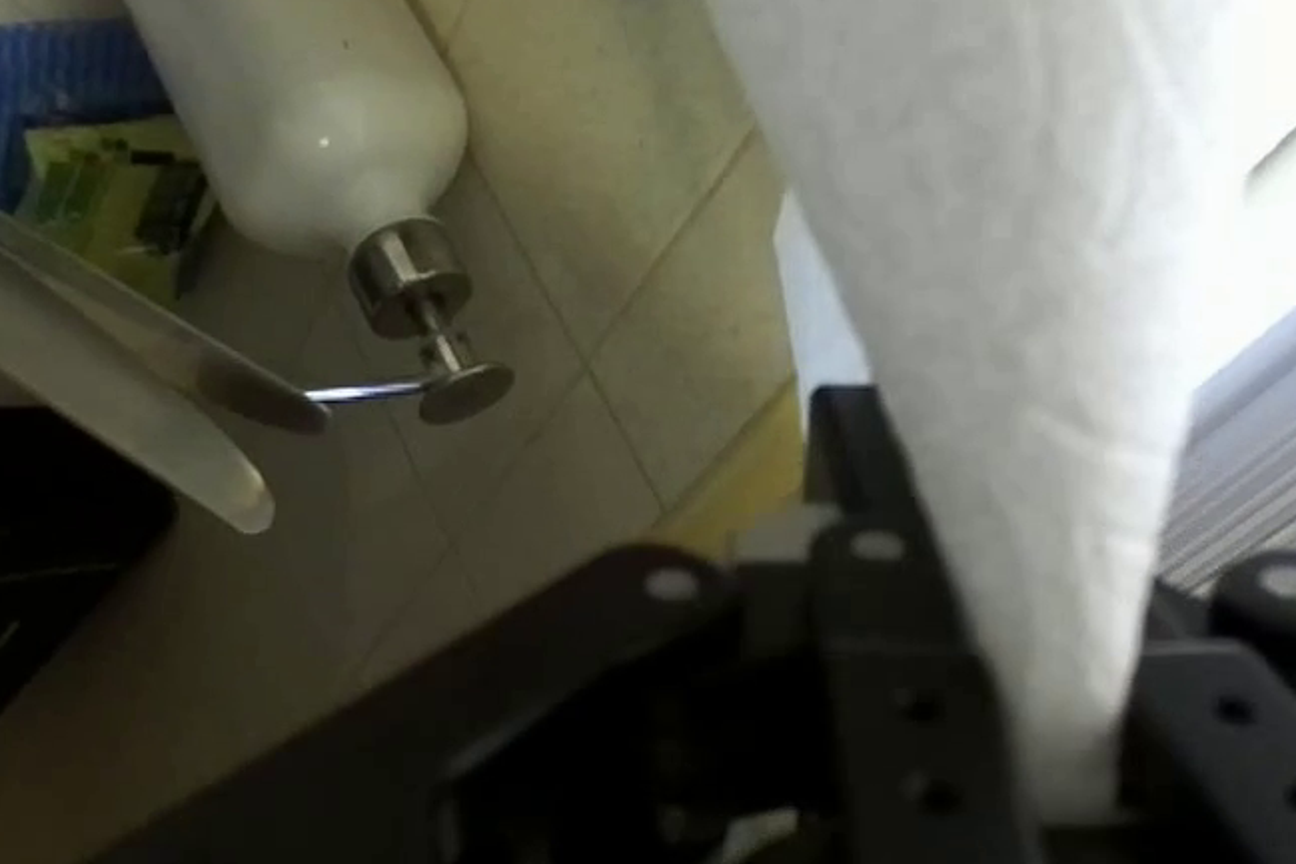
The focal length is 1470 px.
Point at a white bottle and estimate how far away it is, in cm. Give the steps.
Position in the image: (284, 32)
Endpoints: (205, 173), (441, 60)
Apparent size = √((441 − 205)² + (173 − 60)²) = 262 px
Real size ≈ 7.8 cm
Depth = focal length × real size / apparent size = 1470 × 7.8 / 262 = 43.8 cm
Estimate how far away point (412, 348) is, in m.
0.485
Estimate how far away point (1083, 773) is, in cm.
10.3
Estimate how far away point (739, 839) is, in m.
0.125
